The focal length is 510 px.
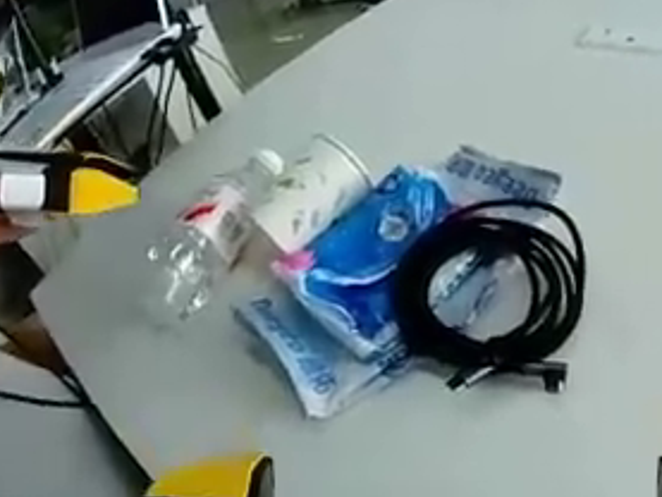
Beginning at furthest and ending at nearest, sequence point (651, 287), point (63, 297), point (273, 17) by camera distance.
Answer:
point (273, 17) → point (63, 297) → point (651, 287)

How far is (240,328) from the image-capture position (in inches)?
13.96

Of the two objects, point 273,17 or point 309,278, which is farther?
point 273,17

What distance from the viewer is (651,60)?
0.407m

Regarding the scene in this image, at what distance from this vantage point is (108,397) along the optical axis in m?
0.358

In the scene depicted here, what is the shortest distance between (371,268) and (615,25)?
0.450 metres

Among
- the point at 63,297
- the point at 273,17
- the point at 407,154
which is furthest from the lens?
the point at 273,17

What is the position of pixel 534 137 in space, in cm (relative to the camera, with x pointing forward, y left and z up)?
(38.2, -16.4, 9.2)

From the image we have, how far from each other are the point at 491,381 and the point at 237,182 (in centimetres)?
26.0

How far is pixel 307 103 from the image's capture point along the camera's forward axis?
60.9cm

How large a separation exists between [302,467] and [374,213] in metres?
0.175

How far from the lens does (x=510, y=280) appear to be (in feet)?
0.916

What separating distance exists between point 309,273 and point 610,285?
0.173 metres

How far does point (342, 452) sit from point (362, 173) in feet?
0.632

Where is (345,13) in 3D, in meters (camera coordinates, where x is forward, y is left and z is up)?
(3.658, -0.043, 1.830)

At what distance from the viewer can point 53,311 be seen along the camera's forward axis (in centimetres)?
49.6

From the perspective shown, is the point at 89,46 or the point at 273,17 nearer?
the point at 89,46

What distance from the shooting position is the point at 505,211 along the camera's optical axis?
0.307 m

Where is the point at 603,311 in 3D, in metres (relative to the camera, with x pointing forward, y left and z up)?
(0.243, -0.146, -0.036)

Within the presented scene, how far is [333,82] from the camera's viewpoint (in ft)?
2.082

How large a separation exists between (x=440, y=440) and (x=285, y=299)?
0.465ft

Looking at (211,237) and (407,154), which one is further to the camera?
(407,154)

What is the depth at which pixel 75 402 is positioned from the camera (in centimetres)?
37.0
